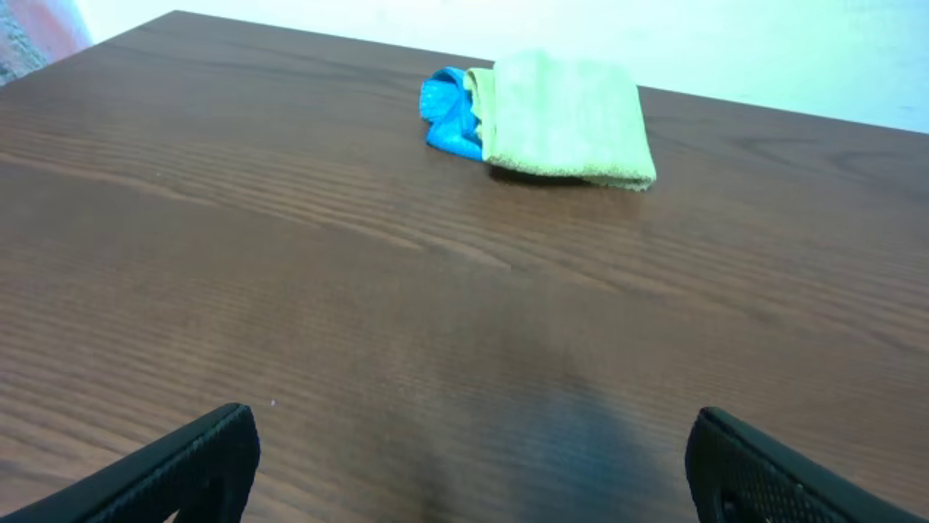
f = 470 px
Operator: how to center the jaws on the blue cloth @ 446,114? left or right, up or down, how much
Use cm. Round it. Reply in plain English.
Robot: The offset is 2 cm to the left and 1 cm up.
Operator: How far forward must the end effector still travel before its fingertips draw level with the green cloth @ 556,108 (cm)? Round it. Reply in plain English.
Robot: 33 cm more.
Operator: Tell me the distance between the camera and the blue cloth @ 446,114. Use cm. Round it. Reply in plain English.
Robot: 42 cm, roughly.
Operator: Report the horizontal and vertical correction that brings the gripper in line with the green cloth @ 556,108. Use cm. Round it. Reply in plain English.
Robot: That's 7 cm to the right and 2 cm up.
